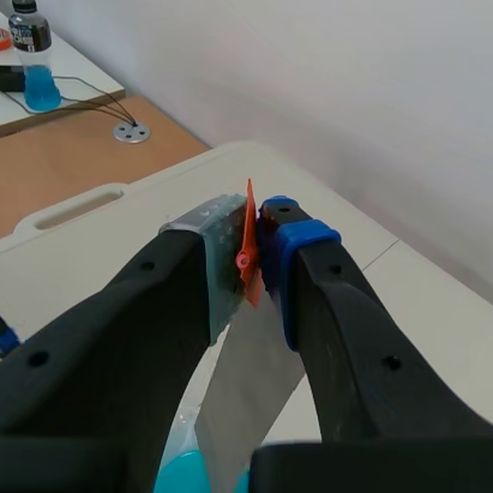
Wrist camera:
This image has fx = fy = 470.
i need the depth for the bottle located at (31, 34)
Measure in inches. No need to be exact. 34 inches
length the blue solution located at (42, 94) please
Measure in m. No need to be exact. 0.09 meters
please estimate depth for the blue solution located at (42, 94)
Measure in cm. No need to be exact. 96 centimeters
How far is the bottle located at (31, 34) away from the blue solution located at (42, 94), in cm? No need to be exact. 14 centimeters
